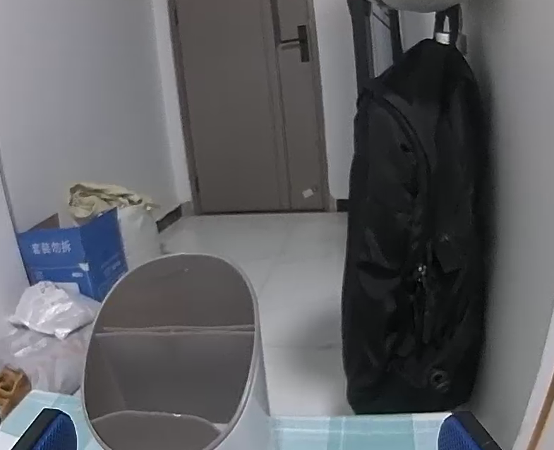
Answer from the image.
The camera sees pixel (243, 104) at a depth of 98.8 inches.
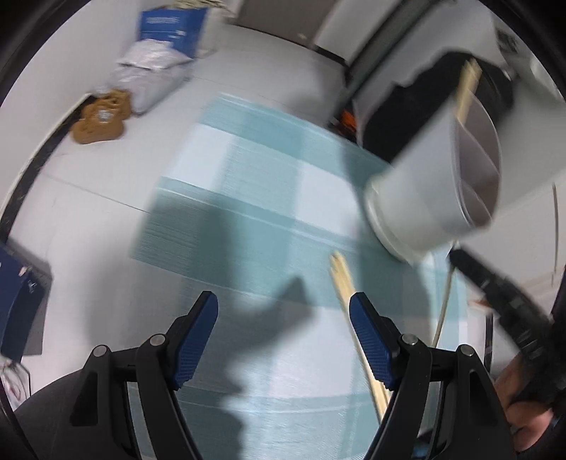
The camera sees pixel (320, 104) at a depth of 42.7 inches.
